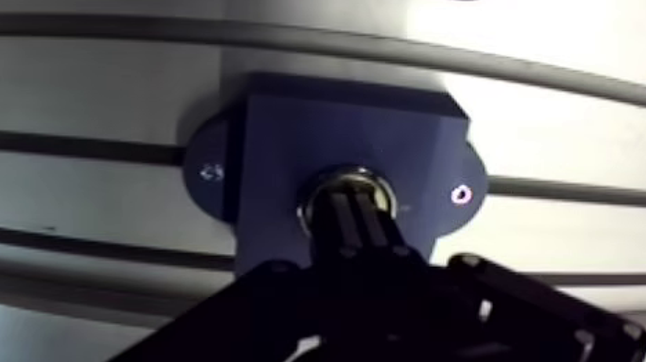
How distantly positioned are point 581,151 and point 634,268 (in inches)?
3.60

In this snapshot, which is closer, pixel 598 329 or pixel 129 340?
pixel 598 329

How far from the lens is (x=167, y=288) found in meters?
0.231

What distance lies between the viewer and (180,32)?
179mm

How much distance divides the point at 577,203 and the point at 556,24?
8.6 centimetres

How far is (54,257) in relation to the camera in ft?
0.716

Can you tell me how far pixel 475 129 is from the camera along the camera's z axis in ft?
0.664

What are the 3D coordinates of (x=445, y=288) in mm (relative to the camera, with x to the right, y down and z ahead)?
(28, 24, 118)

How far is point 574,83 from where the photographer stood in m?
0.200

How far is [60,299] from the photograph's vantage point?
222mm

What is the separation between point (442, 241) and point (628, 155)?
0.320ft

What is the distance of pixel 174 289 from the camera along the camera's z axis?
0.231 m

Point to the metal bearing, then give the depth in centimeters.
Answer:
[326, 180], 17.6 centimeters

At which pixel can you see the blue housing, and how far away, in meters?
(273, 141), 0.172 meters

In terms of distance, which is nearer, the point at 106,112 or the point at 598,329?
the point at 598,329

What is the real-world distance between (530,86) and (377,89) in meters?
0.064

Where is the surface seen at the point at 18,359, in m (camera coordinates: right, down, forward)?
(-0.158, 0.097, 0.235)

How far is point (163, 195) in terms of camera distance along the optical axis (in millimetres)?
206

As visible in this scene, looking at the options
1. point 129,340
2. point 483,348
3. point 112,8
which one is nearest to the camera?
point 483,348
